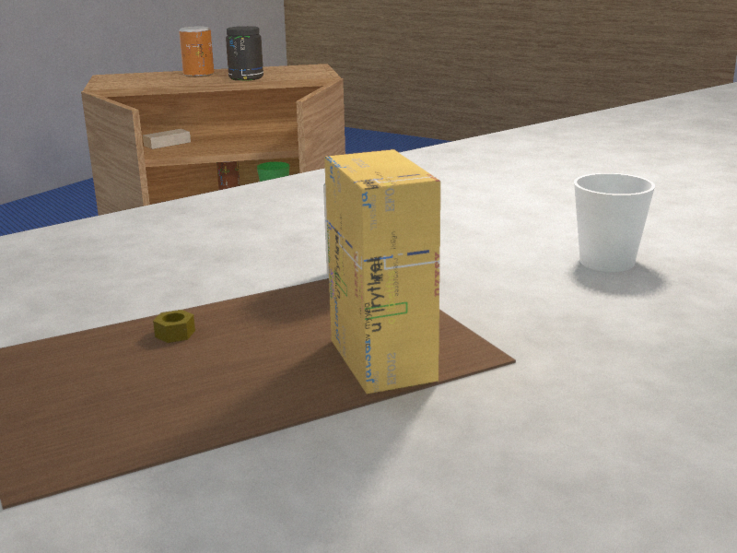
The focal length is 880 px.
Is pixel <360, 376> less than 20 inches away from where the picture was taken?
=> Nope.
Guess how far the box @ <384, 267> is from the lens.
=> 26.3 inches.
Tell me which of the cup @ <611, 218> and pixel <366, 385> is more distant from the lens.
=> The cup @ <611, 218>.
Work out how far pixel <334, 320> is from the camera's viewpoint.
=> 30.3 inches.
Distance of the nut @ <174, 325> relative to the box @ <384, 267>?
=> 9.1 inches.
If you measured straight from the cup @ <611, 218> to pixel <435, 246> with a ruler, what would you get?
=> 12.3 inches.
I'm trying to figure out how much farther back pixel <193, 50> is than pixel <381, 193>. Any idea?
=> 56.2 inches.
